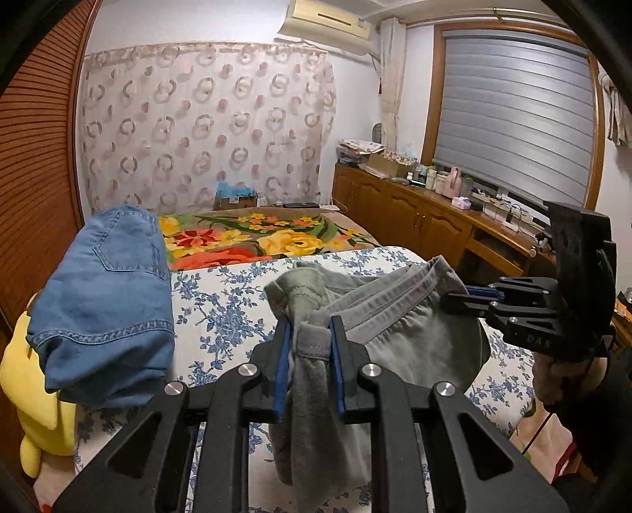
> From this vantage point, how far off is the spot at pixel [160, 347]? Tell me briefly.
From where the picture was taken, the spot at pixel [160, 347] is about 192mm away.
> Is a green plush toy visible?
no
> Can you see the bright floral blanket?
yes
